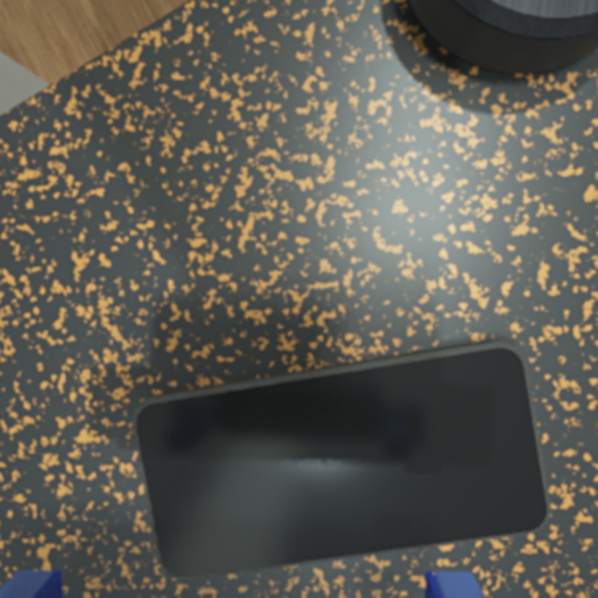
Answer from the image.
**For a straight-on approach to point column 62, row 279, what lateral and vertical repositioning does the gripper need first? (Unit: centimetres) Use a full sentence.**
Centering the claw on point column 62, row 279 means moving it 7.8 centimetres to the left and 7.7 centimetres up.

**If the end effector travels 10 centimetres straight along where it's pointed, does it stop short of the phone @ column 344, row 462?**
no

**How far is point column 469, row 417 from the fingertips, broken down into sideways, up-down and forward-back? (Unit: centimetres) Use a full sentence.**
Relative to the jaws and in their own frame, point column 469, row 417 is 7.4 centimetres to the right, 2.9 centimetres up and 5.1 centimetres forward.

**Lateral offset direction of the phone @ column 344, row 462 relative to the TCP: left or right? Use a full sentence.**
Horizontally, the phone @ column 344, row 462 is offset from the gripper to the right.

